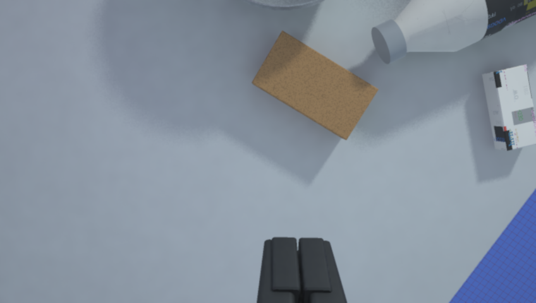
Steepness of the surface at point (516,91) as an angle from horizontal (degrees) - 0 deg
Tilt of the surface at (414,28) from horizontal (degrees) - 25 deg
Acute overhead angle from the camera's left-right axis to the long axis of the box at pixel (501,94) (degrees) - 77 deg
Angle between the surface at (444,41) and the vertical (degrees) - 34 deg
